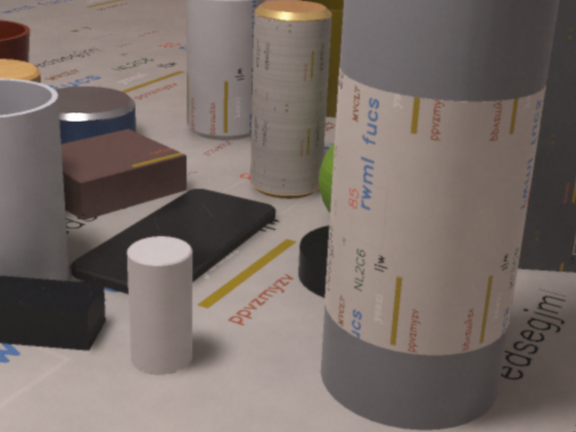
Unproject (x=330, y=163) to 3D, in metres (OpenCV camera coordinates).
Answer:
(0.027, -0.034, 0.578)

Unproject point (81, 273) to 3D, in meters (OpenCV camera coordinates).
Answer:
(-0.119, 0.033, 0.521)

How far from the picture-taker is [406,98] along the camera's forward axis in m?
0.35

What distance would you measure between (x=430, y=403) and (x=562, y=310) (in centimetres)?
14.8

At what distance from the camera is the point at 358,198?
0.38 m

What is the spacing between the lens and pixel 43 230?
1.612ft

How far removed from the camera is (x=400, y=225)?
1.218 feet

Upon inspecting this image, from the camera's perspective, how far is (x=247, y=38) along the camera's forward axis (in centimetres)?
72.4

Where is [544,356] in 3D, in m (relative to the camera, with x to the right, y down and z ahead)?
(0.134, 0.073, 0.469)

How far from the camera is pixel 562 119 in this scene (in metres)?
0.52

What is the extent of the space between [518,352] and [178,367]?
177 mm

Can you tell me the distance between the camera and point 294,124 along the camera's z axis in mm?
622

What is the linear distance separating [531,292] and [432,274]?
17.8 centimetres

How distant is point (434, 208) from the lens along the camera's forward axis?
364 mm

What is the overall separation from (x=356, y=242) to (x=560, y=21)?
202 millimetres

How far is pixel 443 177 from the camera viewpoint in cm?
35.9
